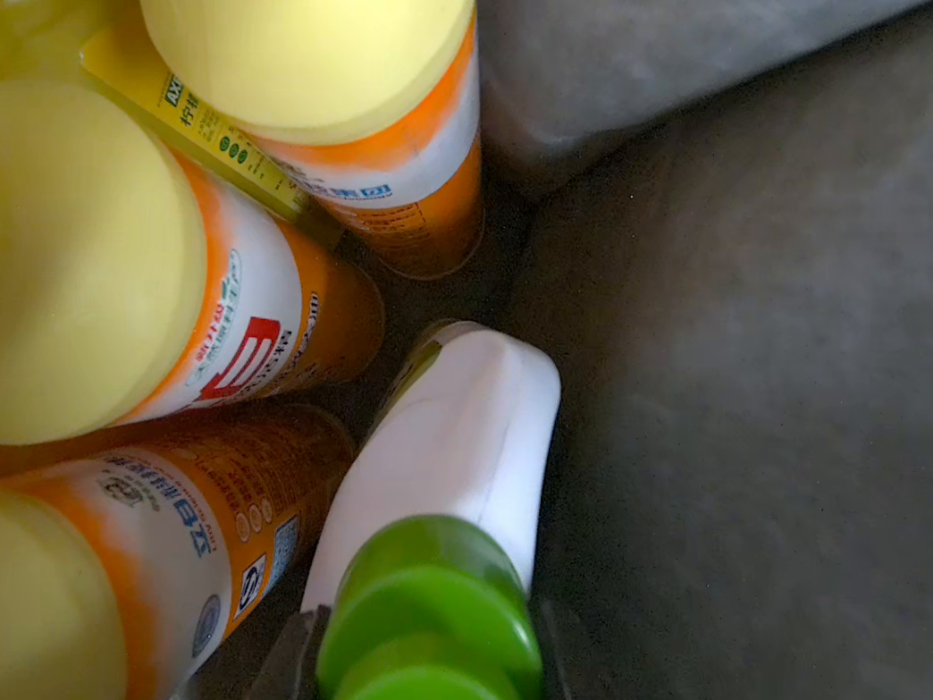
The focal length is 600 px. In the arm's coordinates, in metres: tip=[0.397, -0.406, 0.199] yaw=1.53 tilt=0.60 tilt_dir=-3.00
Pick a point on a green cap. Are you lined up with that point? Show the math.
Green cap: at (426, 660)
Going straight down, the gripper lands at: (419, 648)
Offset right in the picture ≈ 0.004 m
Offset up in the picture ≈ 0.008 m
Picture right, in the arm's axes = (cos(yaw), sin(yaw)) = (cos(1.53), sin(1.53)) = (0.041, 0.999)
Picture up, in the arm's axes = (-sin(yaw), cos(yaw)) = (-0.999, 0.041)
Move = offset right × picture right + offset up × picture up = 0.004 × (0.041, 0.999) + 0.008 × (-0.999, 0.041) = (-0.008, 0.004) m
Target = tip + move = (0.397, -0.406) + (-0.008, 0.004) = (0.389, -0.402) m
Length of the move = √((-0.008)² + 0.004²) = 0.009 m
Lined up (within 0.02 m)? 0.009 < 0.02, so yes
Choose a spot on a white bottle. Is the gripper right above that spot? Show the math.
White bottle: at (456, 448)
Going straight down, the gripper lands at: (419, 648)
Offset right in the picture ≈ 0.005 m
Offset up in the picture ≈ 0.027 m
Picture right, in the arm's axes = (cos(yaw), sin(yaw)) = (cos(1.53), sin(1.53)) = (0.041, 0.999)
Picture up, in the arm's axes = (-sin(yaw), cos(yaw)) = (-0.999, 0.041)
Move = offset right × picture right + offset up × picture up = 0.005 × (0.041, 0.999) + 0.027 × (-0.999, 0.041) = (-0.027, 0.006) m
Target = tip + move = (0.397, -0.406) + (-0.027, 0.006) = (0.370, -0.400) m
Length of the move = √((-0.027)² + 0.006²) = 0.028 m
Lined up (within 0.02 m)? 0.028 ≥ 0.02, so no
